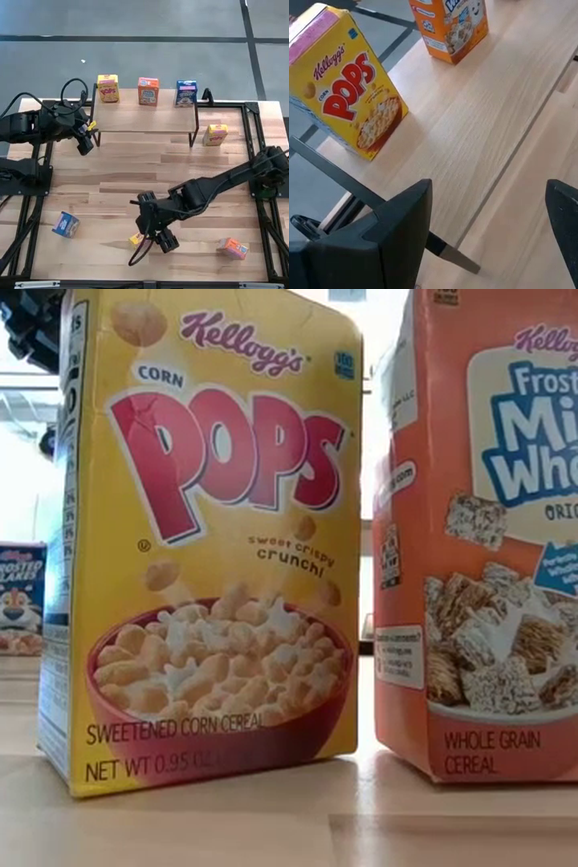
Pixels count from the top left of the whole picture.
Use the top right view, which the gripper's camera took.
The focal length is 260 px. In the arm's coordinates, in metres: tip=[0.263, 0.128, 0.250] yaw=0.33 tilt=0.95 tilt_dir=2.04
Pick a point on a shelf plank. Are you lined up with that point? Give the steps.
Shelf plank: pixel (475, 128)
Spot straight below the gripper: (519, 274)
Gap right in the picture ~ -0.025 m
Gap up in the picture ~ 0.116 m
Picture right, in the arm's axes = (cos(yaw), sin(yaw)) = (cos(0.33), sin(0.33)) = (0.946, 0.324)
Picture up, in the arm's axes = (-sin(yaw), cos(yaw)) = (-0.324, 0.946)
Move = gap right * picture right + gap up * picture up = -0.025 * (0.946, 0.324) + 0.116 * (-0.324, 0.946) = (-0.061, 0.102) m
New position = tip + move = (0.263, 0.128) + (-0.061, 0.102) = (0.202, 0.230) m
Length of the move = sqrt((-0.061)**2 + 0.102**2) = 0.119 m
Lined up (within 0.02 m)? 0.119 >= 0.02, so no
